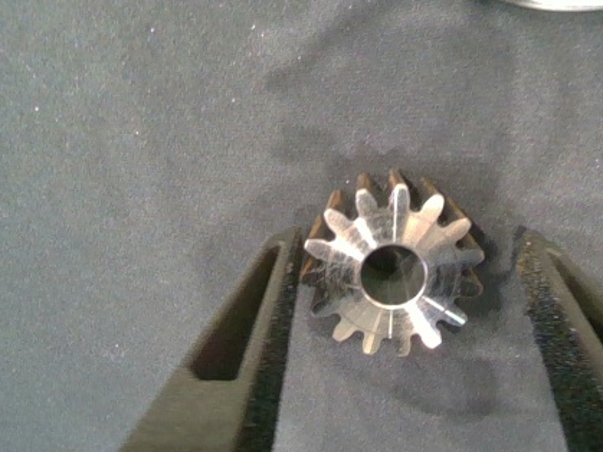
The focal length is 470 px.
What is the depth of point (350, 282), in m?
0.110
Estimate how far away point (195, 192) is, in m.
0.124
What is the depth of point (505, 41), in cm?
11.3
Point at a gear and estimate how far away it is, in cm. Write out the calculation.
Location: (389, 272)
Endpoints: (313, 226), (456, 298)
Size in the image = sqrt((456 - 313)^2 + (298 - 226)^2) = 160 px
True size: about 3.9 cm
Depth = focal length * true size / size in the image = 470 * 3.9 / 160 = 11.5 cm
